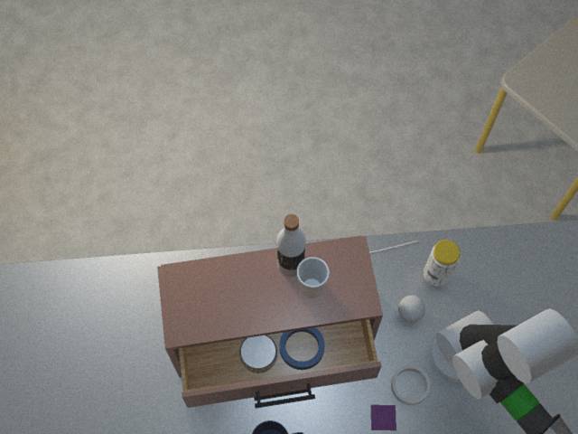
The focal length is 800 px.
Give the depth of the bottle seen at 290,246 relative to the camera.
roughly 1.65 meters
What's the camera depth reading for the cup seen at 312,276?
roughly 1.77 meters
depth of the jar seen at 442,262
roughly 1.92 meters
How much extra depth does the spot at 223,242 have over the spot at 297,300?
roughly 1.17 meters
